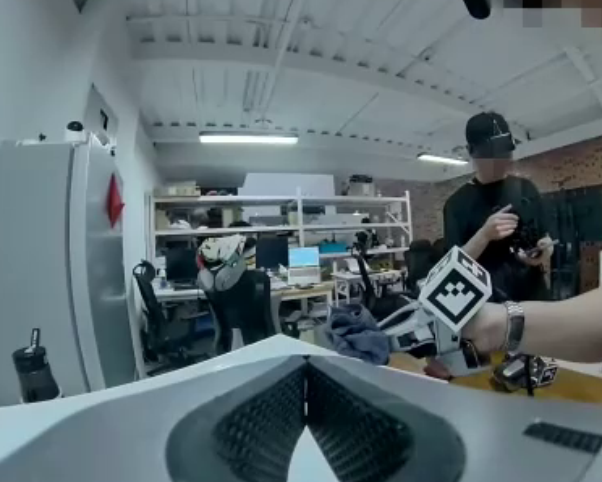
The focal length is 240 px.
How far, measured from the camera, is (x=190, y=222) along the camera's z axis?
3395 millimetres

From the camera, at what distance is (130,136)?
168.8 cm

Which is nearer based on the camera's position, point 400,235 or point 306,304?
point 306,304

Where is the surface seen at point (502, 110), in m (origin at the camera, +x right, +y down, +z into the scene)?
(2.812, -1.821, 2.592)

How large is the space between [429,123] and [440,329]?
152.75 inches

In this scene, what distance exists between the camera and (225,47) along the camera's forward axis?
1.695m

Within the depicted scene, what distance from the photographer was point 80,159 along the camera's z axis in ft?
1.644

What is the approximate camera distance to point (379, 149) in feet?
12.914

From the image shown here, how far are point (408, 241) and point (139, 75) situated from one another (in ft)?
13.955

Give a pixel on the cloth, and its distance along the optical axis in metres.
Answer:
(355, 332), 0.337 metres

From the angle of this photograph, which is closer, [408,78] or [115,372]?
[115,372]

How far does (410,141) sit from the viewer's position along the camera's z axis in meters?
3.902

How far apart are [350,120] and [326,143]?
1.842 ft

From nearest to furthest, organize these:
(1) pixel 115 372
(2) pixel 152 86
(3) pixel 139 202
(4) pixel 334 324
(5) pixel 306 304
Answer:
1. (4) pixel 334 324
2. (1) pixel 115 372
3. (2) pixel 152 86
4. (3) pixel 139 202
5. (5) pixel 306 304

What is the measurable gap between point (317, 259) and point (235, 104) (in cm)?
211.5

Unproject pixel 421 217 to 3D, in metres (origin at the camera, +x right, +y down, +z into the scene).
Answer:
(2.346, -0.457, 4.466)

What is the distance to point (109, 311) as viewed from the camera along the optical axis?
660 millimetres

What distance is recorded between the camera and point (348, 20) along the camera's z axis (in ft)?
4.985
